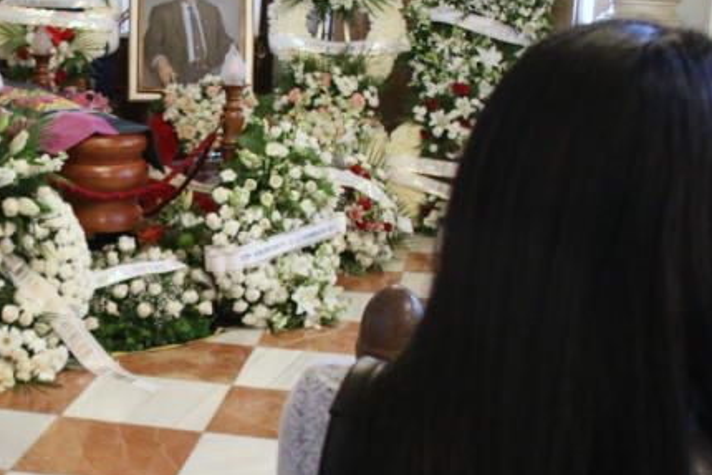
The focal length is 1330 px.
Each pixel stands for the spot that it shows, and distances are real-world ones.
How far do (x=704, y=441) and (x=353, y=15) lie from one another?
7.27 meters

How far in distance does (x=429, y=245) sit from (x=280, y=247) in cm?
203

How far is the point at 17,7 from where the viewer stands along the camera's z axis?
25.0 ft

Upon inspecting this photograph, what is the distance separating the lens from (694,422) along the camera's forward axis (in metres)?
1.18

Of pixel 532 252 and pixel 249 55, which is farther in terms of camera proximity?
pixel 249 55

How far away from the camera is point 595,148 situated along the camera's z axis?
111 cm

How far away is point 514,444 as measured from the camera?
1137mm

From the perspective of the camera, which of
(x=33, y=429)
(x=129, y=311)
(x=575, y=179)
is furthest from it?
(x=129, y=311)

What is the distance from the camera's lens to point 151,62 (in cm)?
800

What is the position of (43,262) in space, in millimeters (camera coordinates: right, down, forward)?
(-1217, 96, 5110)

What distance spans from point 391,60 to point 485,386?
721cm

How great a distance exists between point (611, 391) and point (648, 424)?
4 cm

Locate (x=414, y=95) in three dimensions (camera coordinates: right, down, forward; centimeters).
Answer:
(35, -86, 823)

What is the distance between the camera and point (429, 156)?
810 cm

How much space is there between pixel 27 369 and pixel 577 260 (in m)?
4.10

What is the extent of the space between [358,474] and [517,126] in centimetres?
35

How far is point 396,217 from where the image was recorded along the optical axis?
23.3ft

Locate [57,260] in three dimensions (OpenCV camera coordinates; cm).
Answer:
(-117, 9, 512)

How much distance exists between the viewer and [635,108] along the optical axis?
111cm

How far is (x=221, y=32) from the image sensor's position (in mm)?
8086

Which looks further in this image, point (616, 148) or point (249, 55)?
point (249, 55)

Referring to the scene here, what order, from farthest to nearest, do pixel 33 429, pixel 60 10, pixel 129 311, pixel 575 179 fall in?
pixel 60 10
pixel 129 311
pixel 33 429
pixel 575 179
